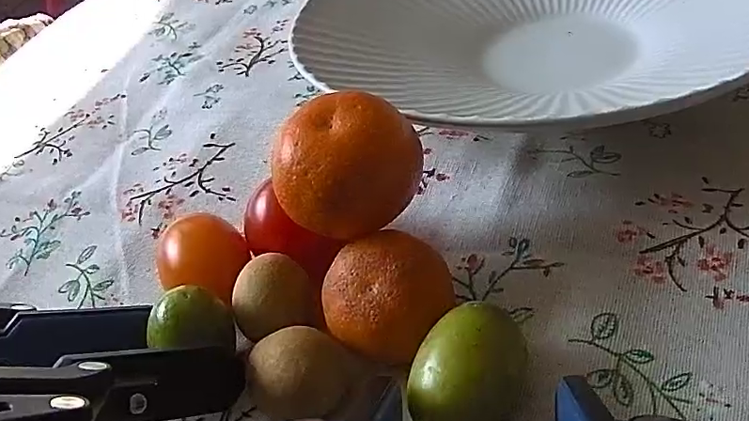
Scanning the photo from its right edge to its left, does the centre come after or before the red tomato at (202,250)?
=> before
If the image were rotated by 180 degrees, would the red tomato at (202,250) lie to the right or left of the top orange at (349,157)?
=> right
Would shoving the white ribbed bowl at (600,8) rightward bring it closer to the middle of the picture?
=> no
